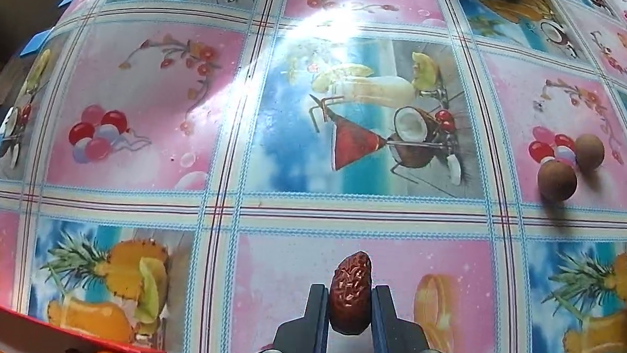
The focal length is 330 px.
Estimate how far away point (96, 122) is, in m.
0.163
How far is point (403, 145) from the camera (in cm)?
17.7
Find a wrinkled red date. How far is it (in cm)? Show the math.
Location: (350, 299)
Opposite edges: (349, 334), (350, 255)
Span in pixels = √((350 - 349)² + (334 - 255)²) = 79 px
Actual span ≈ 3.0 cm
Depth = focal length · actual span / span in pixels = 330 · 3.0 / 79 = 12.5 cm
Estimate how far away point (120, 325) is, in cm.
13.7
